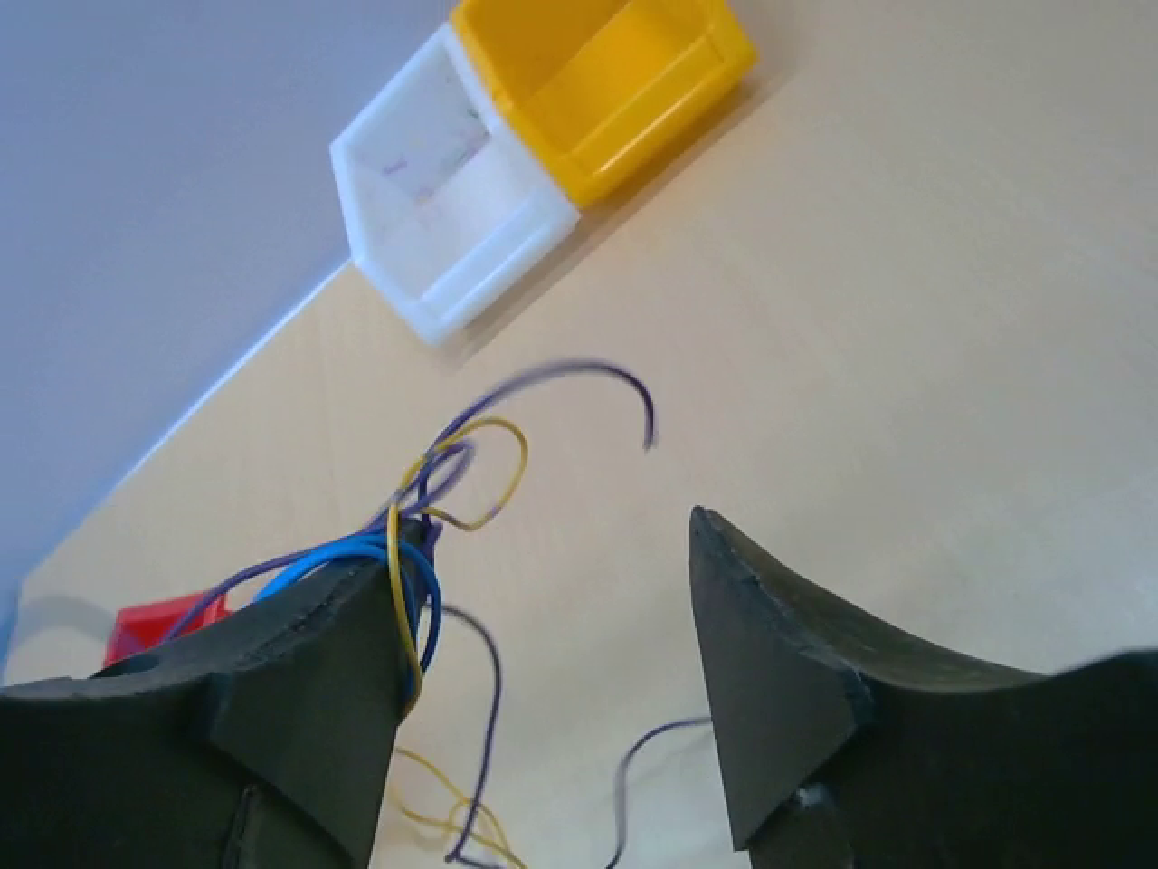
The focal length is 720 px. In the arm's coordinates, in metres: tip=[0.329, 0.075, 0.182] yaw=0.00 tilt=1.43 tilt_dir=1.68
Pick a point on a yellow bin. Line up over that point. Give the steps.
Yellow bin: pixel (597, 82)
Spot straight below the gripper: (832, 665)
Offset right in the image ≈ -0.078 m
Offset up in the image ≈ 0.381 m
Image right, in the arm's axes = (cos(yaw), sin(yaw)) = (cos(0.00), sin(0.00)) = (1.000, 0.000)
Image up, in the arm's axes = (-sin(yaw), cos(yaw)) = (0.000, 1.000)
Move = offset right * image right + offset up * image up = -0.078 * (1.000, 0.000) + 0.381 * (0.000, 1.000) = (-0.078, 0.381) m
Goal = tip + move = (0.329, 0.075) + (-0.078, 0.381) = (0.251, 0.456) m
Length of the move = sqrt((-0.078)^2 + 0.381^2) = 0.389 m
Lined up before the move (within 0.02 m)? 0.389 >= 0.02, so no
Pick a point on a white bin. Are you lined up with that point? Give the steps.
White bin: pixel (453, 209)
Spot straight below the gripper: (832, 665)
Offset right in the image ≈ -0.205 m
Offset up in the image ≈ 0.342 m
Image right, in the arm's axes = (cos(yaw), sin(yaw)) = (cos(0.00), sin(0.00)) = (1.000, 0.000)
Image up, in the arm's axes = (-sin(yaw), cos(yaw)) = (0.000, 1.000)
Move = offset right * image right + offset up * image up = -0.205 * (1.000, 0.000) + 0.342 * (0.000, 1.000) = (-0.205, 0.342) m
Goal = tip + move = (0.329, 0.075) + (-0.205, 0.342) = (0.124, 0.417) m
Length of the move = sqrt((-0.205)^2 + 0.342^2) = 0.399 m
Lined up (within 0.02 m)? 0.399 >= 0.02, so no
